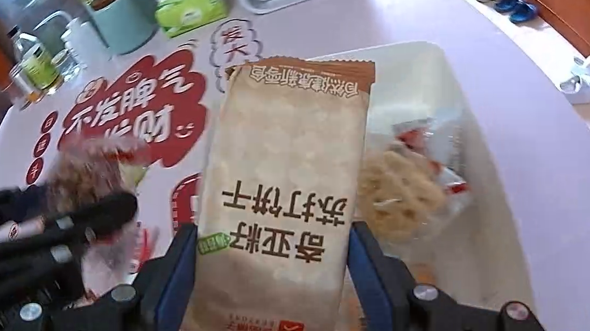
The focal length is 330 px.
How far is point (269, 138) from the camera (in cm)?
11.9
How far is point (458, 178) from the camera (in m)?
0.234
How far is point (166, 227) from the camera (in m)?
0.358
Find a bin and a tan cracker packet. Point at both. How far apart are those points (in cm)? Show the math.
Bin: pixel (486, 192), depth ~ 21.7 cm
Tan cracker packet: pixel (282, 203), depth ~ 11.3 cm
Offset in the image plane ~ 16.5 cm
Depth offset = 21.7 - 11.3 = 10.4 cm
Distance = sqrt(offset in the image plane**2 + depth offset**2) = sqrt(16.5**2 + 10.4**2) = 19.5 cm
